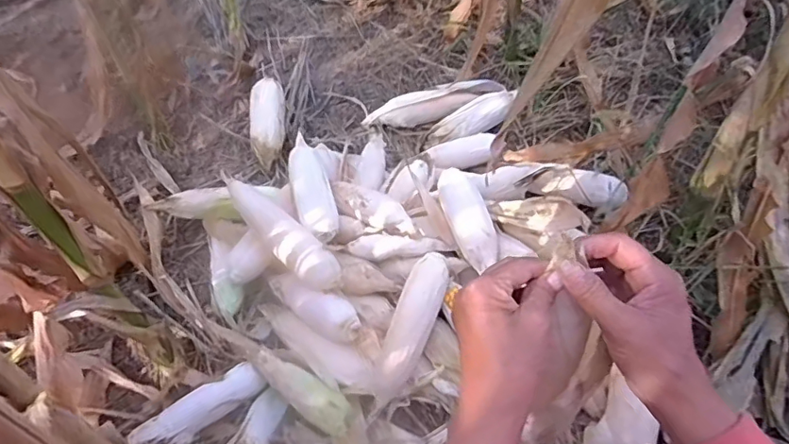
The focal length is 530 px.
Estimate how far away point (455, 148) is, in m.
1.006
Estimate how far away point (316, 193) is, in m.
0.903
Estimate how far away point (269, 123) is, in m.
1.104
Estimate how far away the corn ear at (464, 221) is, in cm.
85.7
